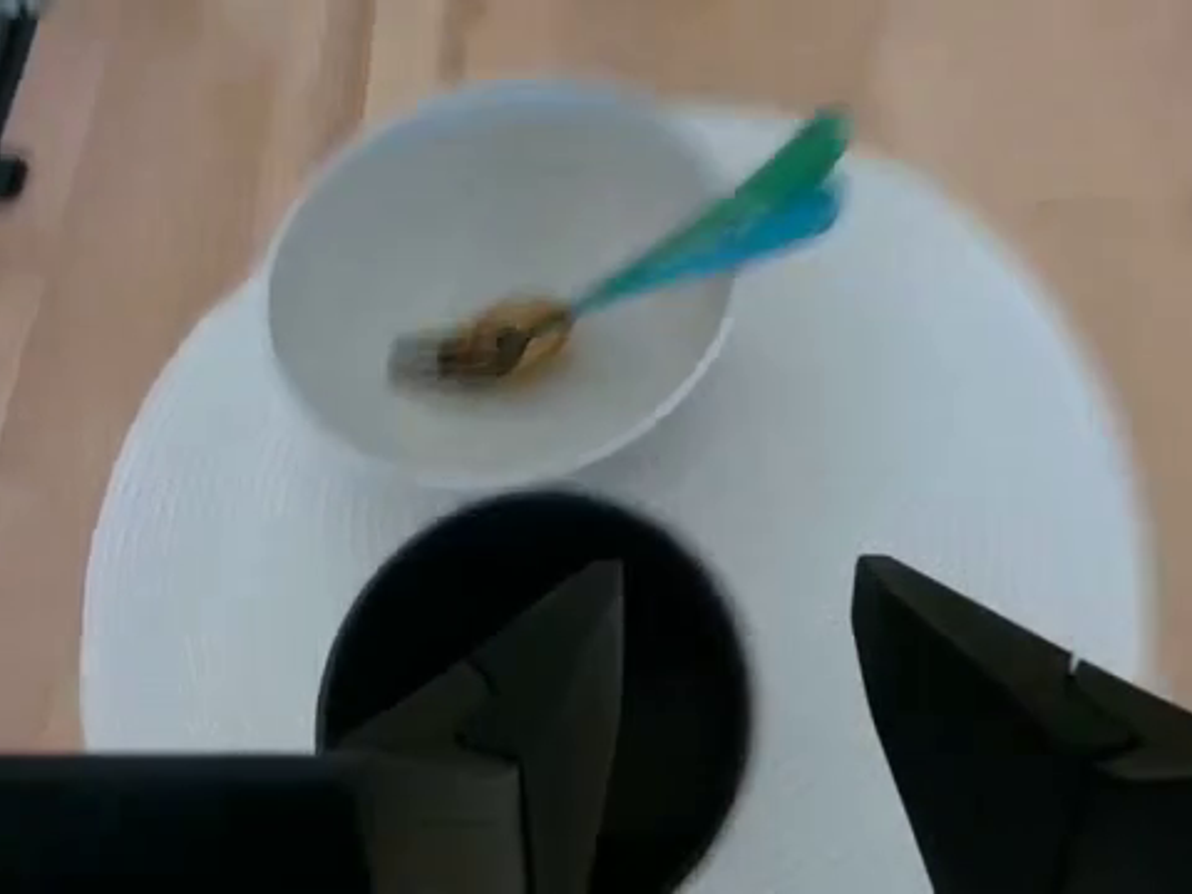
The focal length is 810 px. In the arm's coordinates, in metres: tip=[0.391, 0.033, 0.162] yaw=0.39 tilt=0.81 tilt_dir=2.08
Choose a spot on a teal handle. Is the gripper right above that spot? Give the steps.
Teal handle: at (800, 162)
Going straight down, the gripper lands at: (755, 727)
Error right in the picture ≈ 0.021 m
Error up in the picture ≈ 0.135 m
Picture right, in the arm's axes = (cos(yaw), sin(yaw)) = (cos(0.39), sin(0.39)) = (0.925, 0.380)
Picture up, in the arm's axes = (-sin(yaw), cos(yaw)) = (-0.380, 0.925)
Move = error right · picture right + error up · picture up = 0.021 · (0.925, 0.380) + 0.135 · (-0.380, 0.925) = (-0.032, 0.133) m
New position = tip + move = (0.391, 0.033) + (-0.032, 0.133) = (0.359, 0.166) m
Length of the move = √((-0.032)² + 0.133²) = 0.137 m
Lined up (within 0.02 m)? 0.137 ≥ 0.02, so no
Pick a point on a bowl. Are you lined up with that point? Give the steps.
Bowl: at (492, 199)
Going straight down, the gripper lands at: (755, 727)
Error right in the picture ≈ -0.081 m
Error up in the picture ≈ 0.168 m
Picture right, in the arm's axes = (cos(yaw), sin(yaw)) = (cos(0.39), sin(0.39)) = (0.925, 0.380)
Picture up, in the arm's axes = (-sin(yaw), cos(yaw)) = (-0.380, 0.925)
Move = error right · picture right + error up · picture up = -0.081 · (0.925, 0.380) + 0.168 · (-0.380, 0.925) = (-0.139, 0.125) m
New position = tip + move = (0.391, 0.033) + (-0.139, 0.125) = (0.252, 0.158) m
Length of the move = √((-0.139)² + 0.125²) = 0.187 m
Lined up (within 0.02 m)? 0.187 ≥ 0.02, so no
